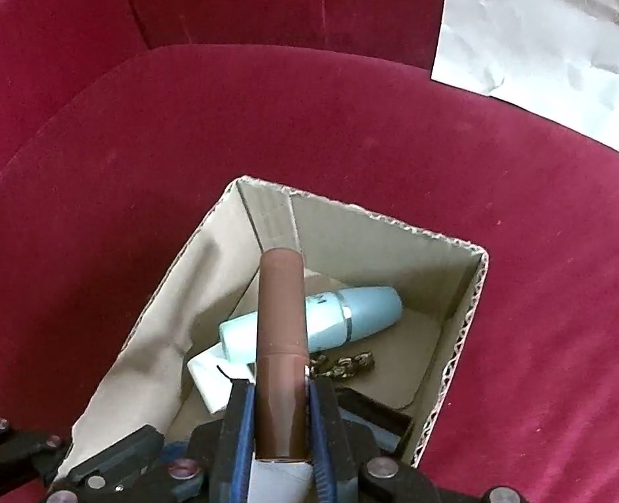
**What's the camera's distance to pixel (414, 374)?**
189 mm

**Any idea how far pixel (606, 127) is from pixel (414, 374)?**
279 mm

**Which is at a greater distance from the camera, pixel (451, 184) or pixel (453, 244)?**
Pixel (451, 184)

